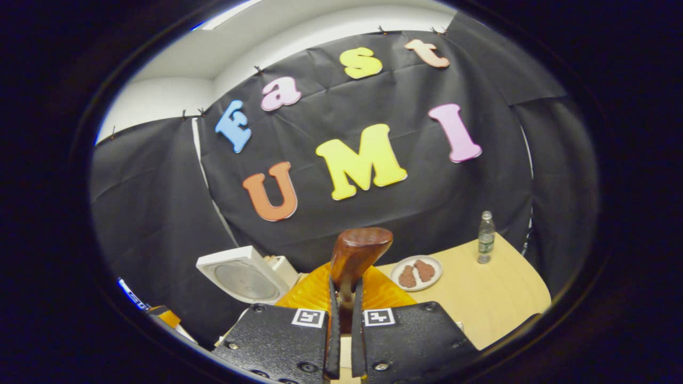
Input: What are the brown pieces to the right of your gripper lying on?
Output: The brown pieces are lying on a white plate.
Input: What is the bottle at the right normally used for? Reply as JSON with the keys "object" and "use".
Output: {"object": "bottle", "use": "holding a drink"}
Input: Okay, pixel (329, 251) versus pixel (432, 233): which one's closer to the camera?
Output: Pixel (432, 233).
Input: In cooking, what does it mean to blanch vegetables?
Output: Boil briefly, then cool in ice water
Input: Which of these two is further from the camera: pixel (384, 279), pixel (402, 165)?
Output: Pixel (402, 165).
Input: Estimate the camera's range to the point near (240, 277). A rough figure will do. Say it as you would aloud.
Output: Thirty-six centimetres.
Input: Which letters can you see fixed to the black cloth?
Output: F, a, s, t, U, M, I
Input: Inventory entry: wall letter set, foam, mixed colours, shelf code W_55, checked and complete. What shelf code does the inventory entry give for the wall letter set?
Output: The shelf code for the wall letter set is W_55.
